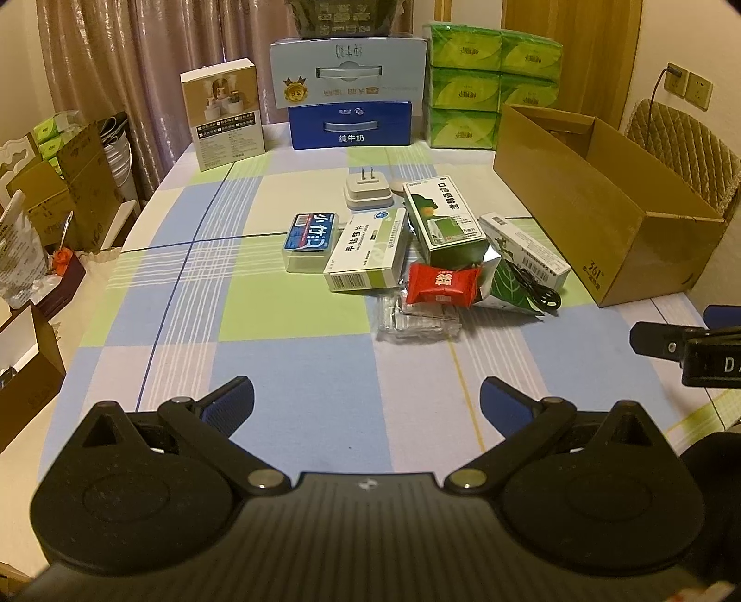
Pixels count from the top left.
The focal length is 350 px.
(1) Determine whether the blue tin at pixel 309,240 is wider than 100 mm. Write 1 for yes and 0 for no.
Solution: 0
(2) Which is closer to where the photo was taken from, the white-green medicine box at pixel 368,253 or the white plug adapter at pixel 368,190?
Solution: the white-green medicine box
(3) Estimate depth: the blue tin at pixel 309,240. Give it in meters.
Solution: about 0.369 m
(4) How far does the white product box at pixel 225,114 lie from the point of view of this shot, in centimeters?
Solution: about 51.0 cm
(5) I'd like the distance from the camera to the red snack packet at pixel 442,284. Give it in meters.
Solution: about 0.287 m
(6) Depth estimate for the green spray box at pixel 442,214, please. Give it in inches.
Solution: about 12.9 in
